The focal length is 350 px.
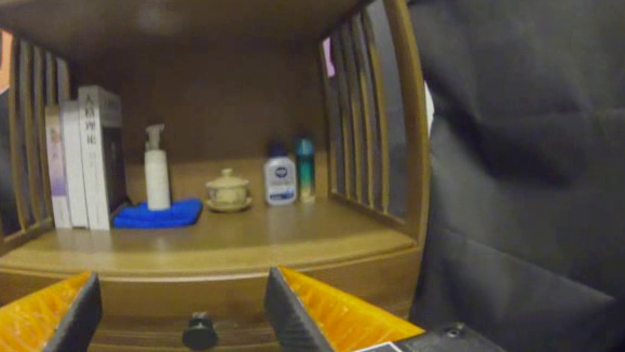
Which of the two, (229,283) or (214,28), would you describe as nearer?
(229,283)

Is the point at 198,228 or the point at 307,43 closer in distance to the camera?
the point at 198,228

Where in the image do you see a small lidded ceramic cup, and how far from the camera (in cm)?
[228, 190], 63.4 cm

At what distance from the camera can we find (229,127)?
2.285 feet

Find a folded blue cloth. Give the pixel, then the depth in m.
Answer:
(145,217), 0.525 m

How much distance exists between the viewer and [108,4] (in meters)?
0.349

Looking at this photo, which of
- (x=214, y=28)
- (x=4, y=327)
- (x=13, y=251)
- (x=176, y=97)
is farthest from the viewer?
(x=176, y=97)

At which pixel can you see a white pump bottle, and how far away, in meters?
[157,170], 0.617 meters

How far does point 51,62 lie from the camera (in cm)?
46.2

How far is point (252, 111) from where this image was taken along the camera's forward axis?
706 millimetres

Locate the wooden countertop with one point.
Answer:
(240,235)

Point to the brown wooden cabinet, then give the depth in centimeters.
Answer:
(411, 110), 43.3 centimeters

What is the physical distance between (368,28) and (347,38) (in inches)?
3.19

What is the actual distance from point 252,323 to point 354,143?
0.377 meters

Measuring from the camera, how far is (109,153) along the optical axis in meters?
0.526

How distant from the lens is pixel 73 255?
0.367 metres

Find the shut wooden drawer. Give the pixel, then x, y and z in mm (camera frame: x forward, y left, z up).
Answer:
(174, 307), at (350, 142, -177)

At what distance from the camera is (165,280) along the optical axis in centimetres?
34.4

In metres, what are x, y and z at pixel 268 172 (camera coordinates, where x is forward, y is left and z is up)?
(0.692, 0.088, 0.009)

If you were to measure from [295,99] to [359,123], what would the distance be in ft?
0.638

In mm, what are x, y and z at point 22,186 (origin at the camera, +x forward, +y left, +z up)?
(375, 412, -31)

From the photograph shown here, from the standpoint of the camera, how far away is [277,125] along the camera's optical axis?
0.725m

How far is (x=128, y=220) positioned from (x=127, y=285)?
21.8 cm
